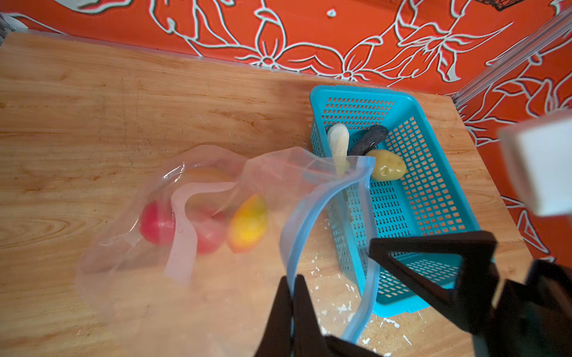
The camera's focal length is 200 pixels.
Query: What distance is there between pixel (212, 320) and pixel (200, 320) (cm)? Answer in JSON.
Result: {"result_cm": 1.7}
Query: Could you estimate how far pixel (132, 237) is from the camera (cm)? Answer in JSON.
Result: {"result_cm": 29.6}
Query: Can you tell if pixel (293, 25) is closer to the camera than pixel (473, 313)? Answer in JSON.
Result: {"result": false}
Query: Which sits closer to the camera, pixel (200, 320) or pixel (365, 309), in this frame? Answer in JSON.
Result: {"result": "pixel (365, 309)"}
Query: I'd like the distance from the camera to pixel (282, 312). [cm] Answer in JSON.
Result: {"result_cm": 7.1}
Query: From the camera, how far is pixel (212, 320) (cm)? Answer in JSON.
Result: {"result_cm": 28.5}
